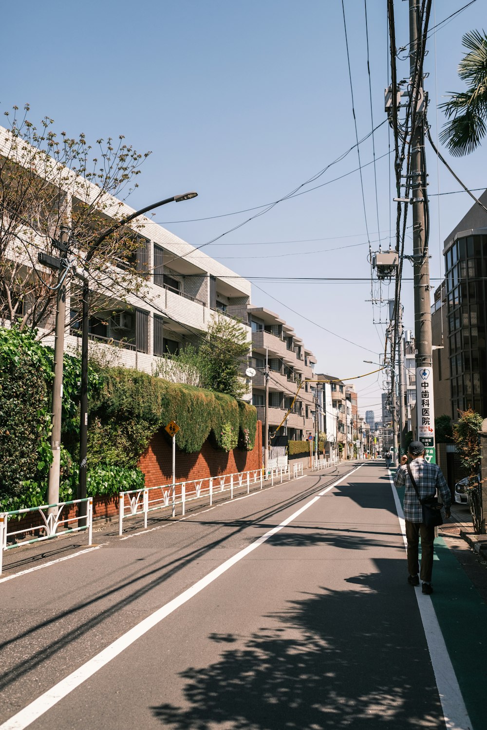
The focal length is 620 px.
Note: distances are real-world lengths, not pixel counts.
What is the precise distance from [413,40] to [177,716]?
14044 mm

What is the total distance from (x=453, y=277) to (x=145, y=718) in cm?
2979

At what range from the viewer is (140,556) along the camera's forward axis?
36.5ft

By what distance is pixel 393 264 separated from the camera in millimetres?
15852

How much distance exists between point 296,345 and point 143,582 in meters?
62.0

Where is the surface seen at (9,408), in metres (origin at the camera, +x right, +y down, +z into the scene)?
(-4.78, 0.88, 12.65)

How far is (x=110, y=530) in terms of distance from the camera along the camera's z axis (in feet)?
50.1

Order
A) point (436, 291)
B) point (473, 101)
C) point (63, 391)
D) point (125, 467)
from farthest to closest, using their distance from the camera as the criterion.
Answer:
point (436, 291) → point (125, 467) → point (63, 391) → point (473, 101)

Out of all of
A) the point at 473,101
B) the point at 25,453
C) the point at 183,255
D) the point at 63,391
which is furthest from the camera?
the point at 183,255

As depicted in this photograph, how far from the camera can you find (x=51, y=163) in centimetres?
1695

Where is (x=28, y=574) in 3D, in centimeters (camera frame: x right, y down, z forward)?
(-334, 327, 962)

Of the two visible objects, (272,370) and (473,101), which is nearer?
(473,101)

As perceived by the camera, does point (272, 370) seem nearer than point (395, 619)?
No

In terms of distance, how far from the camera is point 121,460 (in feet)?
62.6

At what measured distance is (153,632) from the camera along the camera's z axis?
641 centimetres

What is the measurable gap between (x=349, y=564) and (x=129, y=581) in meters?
3.69

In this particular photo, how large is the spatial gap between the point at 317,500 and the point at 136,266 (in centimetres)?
1217

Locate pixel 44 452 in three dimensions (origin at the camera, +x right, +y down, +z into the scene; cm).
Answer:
(-453, 199, 1408)

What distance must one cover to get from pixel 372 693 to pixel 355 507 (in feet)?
54.0

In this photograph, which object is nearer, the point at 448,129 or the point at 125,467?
the point at 448,129

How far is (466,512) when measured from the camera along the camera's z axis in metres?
18.6

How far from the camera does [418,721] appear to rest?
14.1 feet

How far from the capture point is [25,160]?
16.2m
